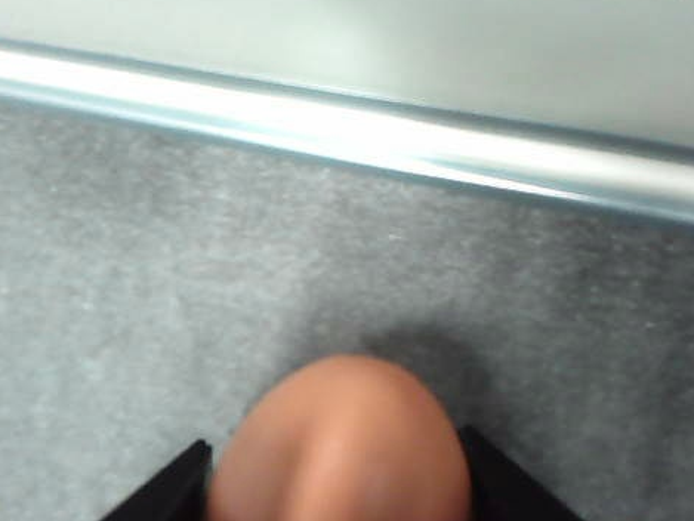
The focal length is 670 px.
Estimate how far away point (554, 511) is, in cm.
9.1
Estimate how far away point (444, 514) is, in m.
0.09
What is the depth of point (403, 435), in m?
0.09
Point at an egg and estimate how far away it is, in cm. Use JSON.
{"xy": [336, 518], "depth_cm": 8.2}
